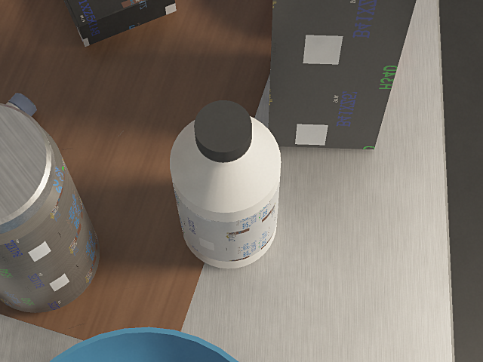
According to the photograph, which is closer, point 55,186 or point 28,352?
point 55,186

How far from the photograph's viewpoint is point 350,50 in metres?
0.529

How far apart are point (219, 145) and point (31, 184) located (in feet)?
0.316

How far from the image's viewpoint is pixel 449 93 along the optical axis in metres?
1.662

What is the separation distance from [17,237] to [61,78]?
0.213m

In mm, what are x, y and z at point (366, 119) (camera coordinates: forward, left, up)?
(606, -79, 39)

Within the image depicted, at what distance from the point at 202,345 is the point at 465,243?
1.078m

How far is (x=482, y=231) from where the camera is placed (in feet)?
5.130

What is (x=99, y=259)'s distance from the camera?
2.032 ft

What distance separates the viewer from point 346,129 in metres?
0.620

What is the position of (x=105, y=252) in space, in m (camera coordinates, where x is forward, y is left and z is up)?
(0.621, 0.088, -0.046)

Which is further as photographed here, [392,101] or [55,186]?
[392,101]

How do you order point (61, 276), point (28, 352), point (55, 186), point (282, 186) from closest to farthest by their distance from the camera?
1. point (55, 186)
2. point (61, 276)
3. point (28, 352)
4. point (282, 186)

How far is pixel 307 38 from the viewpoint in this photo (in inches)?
20.45

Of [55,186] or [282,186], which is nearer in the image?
[55,186]

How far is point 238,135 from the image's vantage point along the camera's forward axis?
0.492 m

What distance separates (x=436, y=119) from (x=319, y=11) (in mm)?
193

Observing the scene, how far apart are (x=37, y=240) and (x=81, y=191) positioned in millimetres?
141

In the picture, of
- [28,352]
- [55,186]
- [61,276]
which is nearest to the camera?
[55,186]

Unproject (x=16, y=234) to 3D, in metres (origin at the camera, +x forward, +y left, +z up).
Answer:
(0.483, 0.113, -0.027)

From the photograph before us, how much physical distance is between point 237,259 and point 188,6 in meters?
0.202

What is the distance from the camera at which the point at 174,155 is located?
0.531 meters

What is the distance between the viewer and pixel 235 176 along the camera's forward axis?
510 mm
